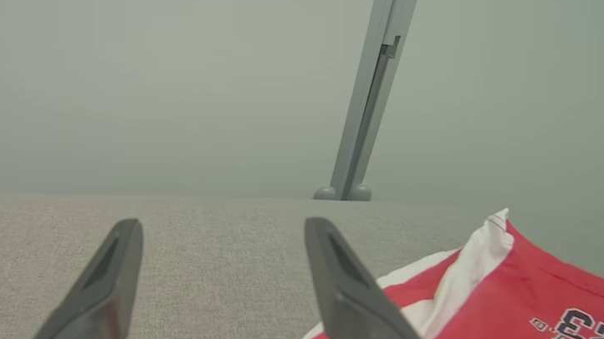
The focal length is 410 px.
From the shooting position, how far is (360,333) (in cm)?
7.6

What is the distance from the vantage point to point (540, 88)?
0.796 m

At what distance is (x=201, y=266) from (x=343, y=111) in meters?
0.480

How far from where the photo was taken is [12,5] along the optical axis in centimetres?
51.0

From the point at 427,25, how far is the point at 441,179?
29.3cm

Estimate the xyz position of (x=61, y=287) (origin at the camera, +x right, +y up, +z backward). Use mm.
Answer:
(-155, -76, -241)

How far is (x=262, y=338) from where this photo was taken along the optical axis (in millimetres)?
236

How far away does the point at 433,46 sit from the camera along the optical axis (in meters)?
0.715

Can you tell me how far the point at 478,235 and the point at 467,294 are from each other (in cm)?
7.0

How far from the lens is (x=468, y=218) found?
0.456 metres

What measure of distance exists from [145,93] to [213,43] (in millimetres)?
128

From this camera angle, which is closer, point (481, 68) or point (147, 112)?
point (147, 112)

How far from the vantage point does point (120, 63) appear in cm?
58.2

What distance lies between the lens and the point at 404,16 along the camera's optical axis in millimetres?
684

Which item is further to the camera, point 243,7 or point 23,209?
point 243,7

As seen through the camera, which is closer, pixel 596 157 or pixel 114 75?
pixel 114 75

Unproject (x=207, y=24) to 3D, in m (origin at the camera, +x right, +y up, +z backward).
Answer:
(-0.136, 0.211, -0.596)
